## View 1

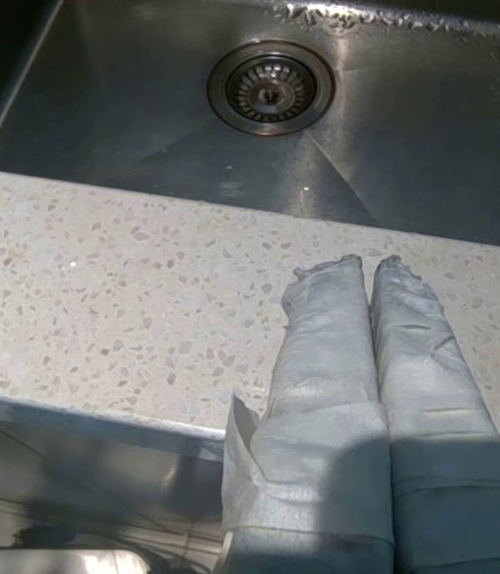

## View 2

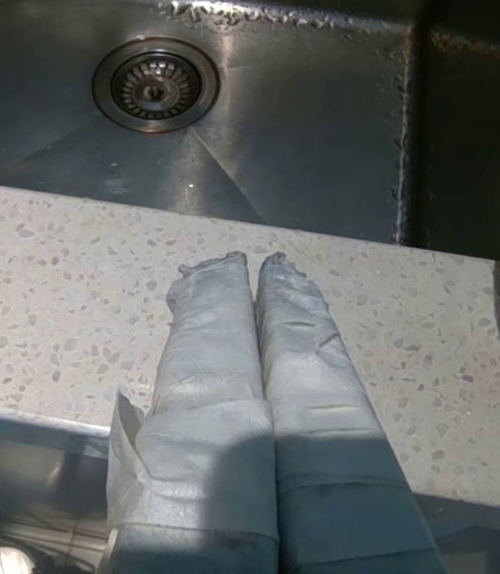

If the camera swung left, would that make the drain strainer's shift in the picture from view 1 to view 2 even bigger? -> no
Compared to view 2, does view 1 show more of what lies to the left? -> yes
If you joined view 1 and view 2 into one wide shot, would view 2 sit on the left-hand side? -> no
